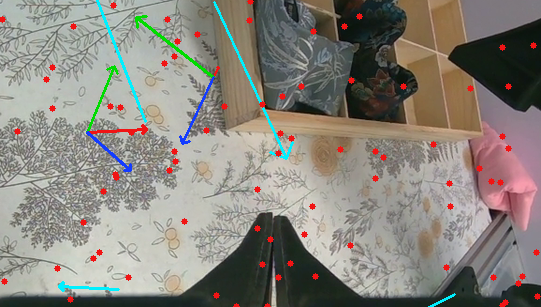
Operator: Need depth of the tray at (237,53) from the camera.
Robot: 33.9 cm.
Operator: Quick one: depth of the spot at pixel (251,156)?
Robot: 37.3 cm.
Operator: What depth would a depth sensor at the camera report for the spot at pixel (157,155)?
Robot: 31.2 cm.
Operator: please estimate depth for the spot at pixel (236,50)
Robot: 34.0 cm.
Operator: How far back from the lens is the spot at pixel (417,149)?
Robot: 56.8 cm.
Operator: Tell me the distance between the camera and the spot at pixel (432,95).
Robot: 55.6 cm.
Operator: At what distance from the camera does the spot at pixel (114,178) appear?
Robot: 28.8 cm.
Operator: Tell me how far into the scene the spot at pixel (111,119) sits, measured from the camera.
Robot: 29.5 cm.
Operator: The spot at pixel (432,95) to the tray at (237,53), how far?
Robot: 33.2 cm.
